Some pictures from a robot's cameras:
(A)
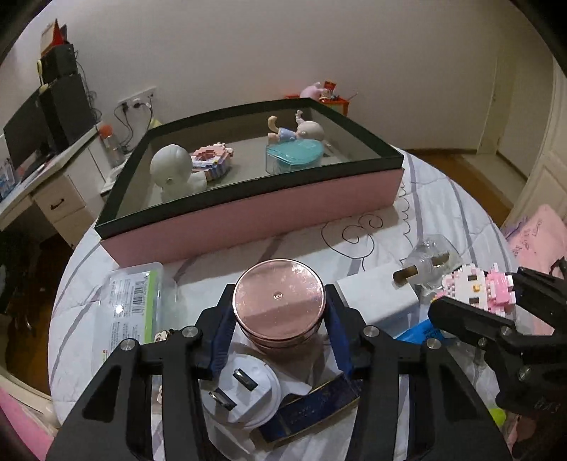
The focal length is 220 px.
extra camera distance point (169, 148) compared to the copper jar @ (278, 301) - 7.8 centimeters.
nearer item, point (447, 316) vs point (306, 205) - Point (447, 316).
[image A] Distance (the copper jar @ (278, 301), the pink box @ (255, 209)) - 8.4 centimeters.
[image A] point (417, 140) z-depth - 159.8 centimeters.
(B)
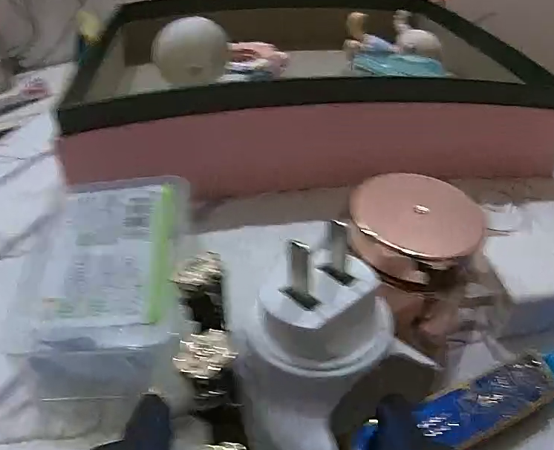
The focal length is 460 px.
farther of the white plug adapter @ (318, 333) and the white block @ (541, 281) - The white block.
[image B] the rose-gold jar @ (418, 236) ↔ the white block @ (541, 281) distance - 6.7 centimeters.
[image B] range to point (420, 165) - 23.2 centimeters.
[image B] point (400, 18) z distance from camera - 33.8 centimeters.
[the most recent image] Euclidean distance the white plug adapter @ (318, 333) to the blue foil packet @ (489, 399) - 6.7 centimeters.
